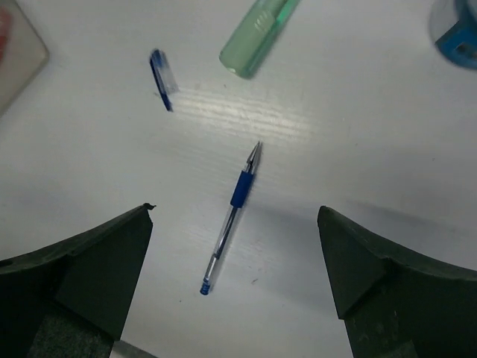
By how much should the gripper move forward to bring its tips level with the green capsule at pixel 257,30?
5.3 inches.
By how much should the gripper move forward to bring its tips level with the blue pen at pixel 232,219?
1.8 inches.
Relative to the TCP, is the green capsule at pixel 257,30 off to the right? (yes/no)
Yes.
